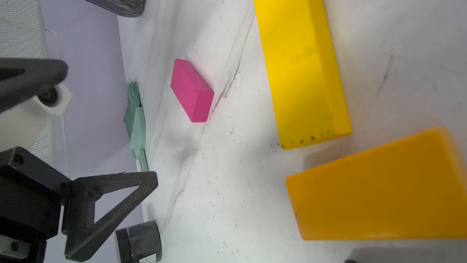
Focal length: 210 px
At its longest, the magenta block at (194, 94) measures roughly 0.062 m.
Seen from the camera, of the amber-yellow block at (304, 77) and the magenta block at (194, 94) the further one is the magenta block.
